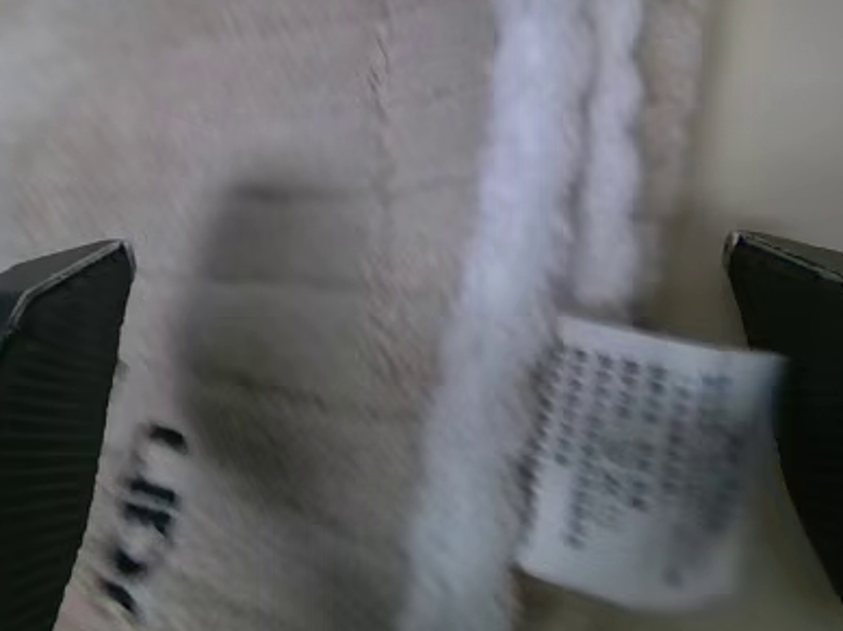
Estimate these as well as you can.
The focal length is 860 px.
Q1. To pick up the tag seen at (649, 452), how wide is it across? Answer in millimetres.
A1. 21 millimetres.

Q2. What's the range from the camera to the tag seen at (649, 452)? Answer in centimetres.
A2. 8.7 centimetres.

